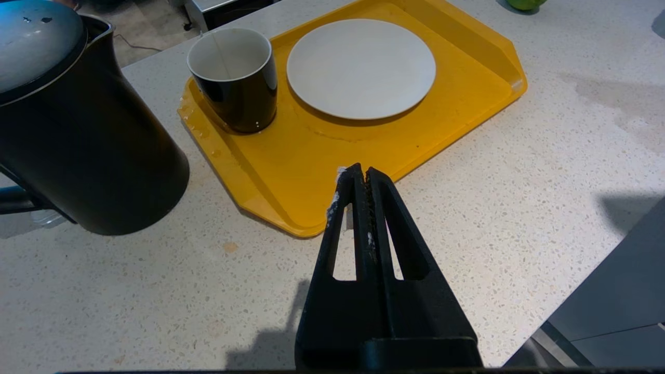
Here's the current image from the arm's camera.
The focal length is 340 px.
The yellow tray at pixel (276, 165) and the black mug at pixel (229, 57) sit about 5 in from each other.
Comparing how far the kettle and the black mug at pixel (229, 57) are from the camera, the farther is the black mug.
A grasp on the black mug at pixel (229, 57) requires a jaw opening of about 3 in.
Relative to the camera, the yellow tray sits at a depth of 16 in.
